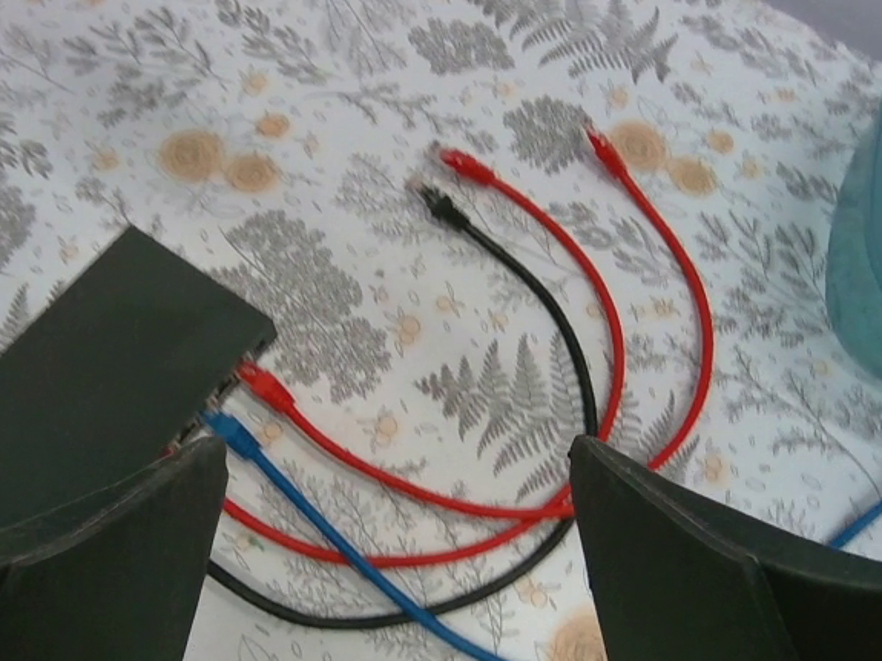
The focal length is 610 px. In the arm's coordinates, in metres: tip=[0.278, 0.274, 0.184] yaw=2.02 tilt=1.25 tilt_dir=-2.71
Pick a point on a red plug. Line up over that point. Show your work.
Red plug: at (264, 384)
Going straight down, the gripper lands at: (388, 535)
Gap right in the image ~ -0.065 m
Gap up in the image ~ 0.073 m
Image right, in the arm's axes = (cos(yaw), sin(yaw)) = (cos(2.02), sin(2.02)) = (-0.434, 0.901)
Image up, in the arm's axes = (-sin(yaw), cos(yaw)) = (-0.901, -0.434)
Move = gap right * image right + gap up * image up = -0.065 * (-0.434, 0.901) + 0.073 * (-0.901, -0.434) = (-0.038, -0.090) m
Goal = tip + move = (0.278, 0.274) + (-0.038, -0.090) = (0.240, 0.184) m
Distance to move = sqrt((-0.038)**2 + (-0.090)**2) = 0.098 m
Lined up before moving (within 0.02 m)? 0.098 >= 0.02, so no
